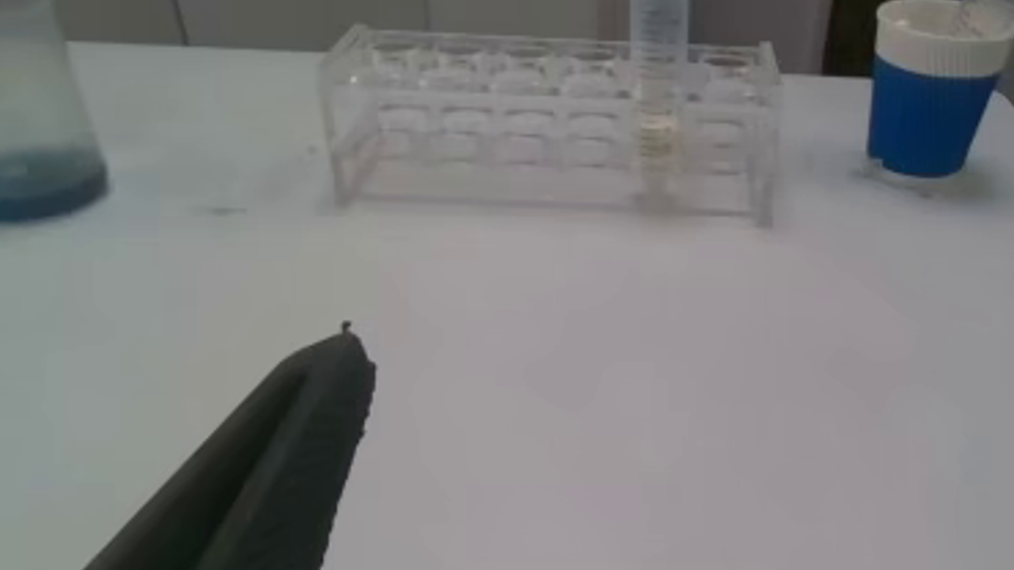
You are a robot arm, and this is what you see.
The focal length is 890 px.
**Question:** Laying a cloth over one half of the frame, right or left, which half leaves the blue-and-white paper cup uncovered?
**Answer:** left

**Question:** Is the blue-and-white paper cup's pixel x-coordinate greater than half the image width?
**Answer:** yes

